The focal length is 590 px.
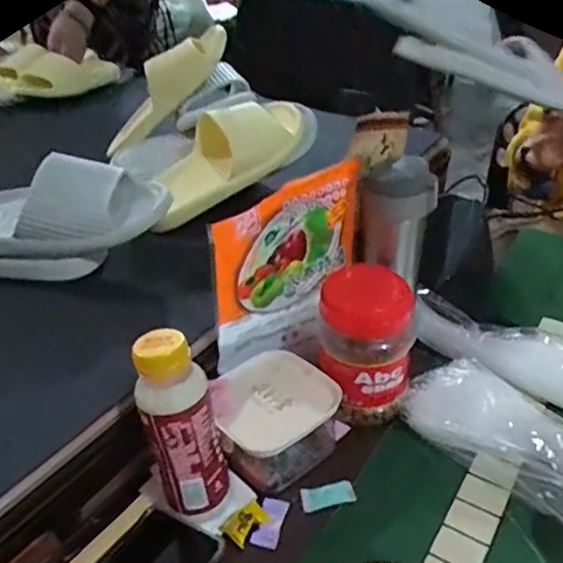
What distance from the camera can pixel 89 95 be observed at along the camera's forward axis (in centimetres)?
133.5

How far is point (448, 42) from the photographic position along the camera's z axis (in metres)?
0.70

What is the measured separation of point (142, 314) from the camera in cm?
76.9

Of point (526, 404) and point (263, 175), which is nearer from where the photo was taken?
point (526, 404)

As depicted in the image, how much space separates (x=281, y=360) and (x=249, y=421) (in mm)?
81

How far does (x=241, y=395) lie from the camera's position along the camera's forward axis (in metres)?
0.55

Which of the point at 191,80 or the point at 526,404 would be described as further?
the point at 191,80

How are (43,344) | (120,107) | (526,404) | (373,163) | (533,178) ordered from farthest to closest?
(120,107) > (533,178) > (43,344) > (373,163) > (526,404)

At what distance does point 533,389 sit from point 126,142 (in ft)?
1.99

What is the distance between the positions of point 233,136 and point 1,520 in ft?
1.59

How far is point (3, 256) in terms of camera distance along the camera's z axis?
2.169 feet

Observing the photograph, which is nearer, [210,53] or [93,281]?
[93,281]

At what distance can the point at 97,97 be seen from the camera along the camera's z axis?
4.512 feet

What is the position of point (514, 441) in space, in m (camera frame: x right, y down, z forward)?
(0.212, 0.145, 0.540)

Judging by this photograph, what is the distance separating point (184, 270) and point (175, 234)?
0.196 ft

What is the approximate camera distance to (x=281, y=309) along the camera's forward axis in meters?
0.58

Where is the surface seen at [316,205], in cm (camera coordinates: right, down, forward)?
(3.2, -7.1, 55.5)

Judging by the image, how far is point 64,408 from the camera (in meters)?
0.90

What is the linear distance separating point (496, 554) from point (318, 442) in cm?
16.8

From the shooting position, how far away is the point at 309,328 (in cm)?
62.9

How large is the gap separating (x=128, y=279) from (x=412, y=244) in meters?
0.33

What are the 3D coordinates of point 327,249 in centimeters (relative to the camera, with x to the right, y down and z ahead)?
(4.5, -3.2, 58.9)

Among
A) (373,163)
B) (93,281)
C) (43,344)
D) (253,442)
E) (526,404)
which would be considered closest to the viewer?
(253,442)
